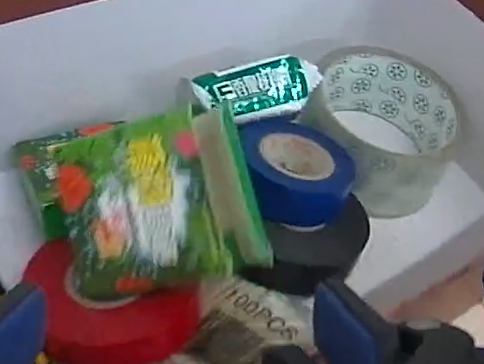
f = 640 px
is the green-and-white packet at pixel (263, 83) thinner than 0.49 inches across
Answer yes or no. no
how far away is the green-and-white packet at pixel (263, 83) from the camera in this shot Depth: 11.8 inches.
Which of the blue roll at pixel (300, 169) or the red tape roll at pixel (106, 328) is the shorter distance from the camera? The red tape roll sits closer.
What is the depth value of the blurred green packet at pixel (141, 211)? Approximately 9.1 inches.
